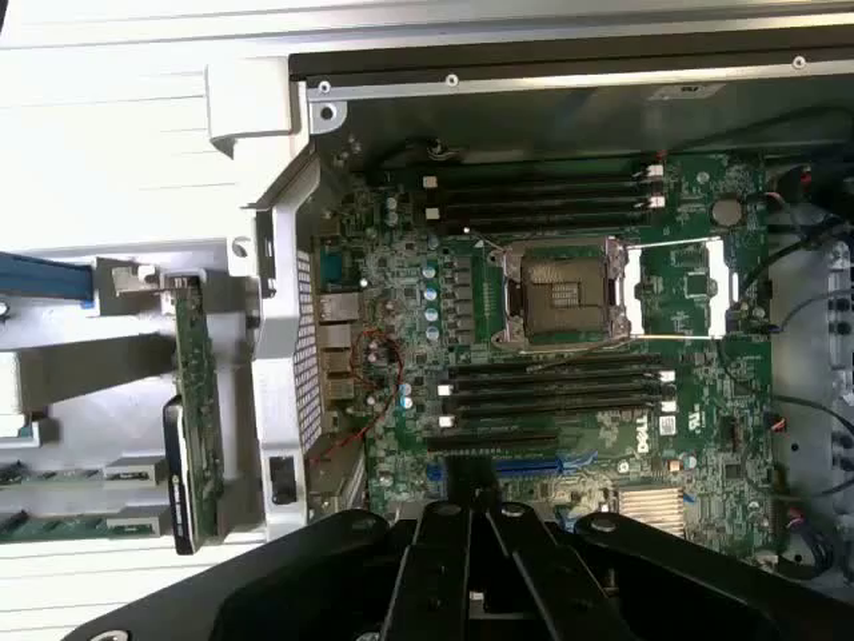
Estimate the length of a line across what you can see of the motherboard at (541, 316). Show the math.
True size ≈ 23.9 cm
Edges: (536, 161), (548, 508)
Size in the image = √((548 - 536)² + (508 - 161)²) = 347 px
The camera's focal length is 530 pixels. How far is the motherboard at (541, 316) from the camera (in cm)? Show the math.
Distance = focal length · true size / size in the image = 530 · 23.9 / 347 = 36.5 cm
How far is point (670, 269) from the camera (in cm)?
36.1
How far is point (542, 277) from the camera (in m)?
0.358
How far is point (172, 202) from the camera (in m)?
0.374
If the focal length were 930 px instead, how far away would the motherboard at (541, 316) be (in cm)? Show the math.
Distance = focal length · true size / size in the image = 930 · 23.9 / 347 = 64.1 cm
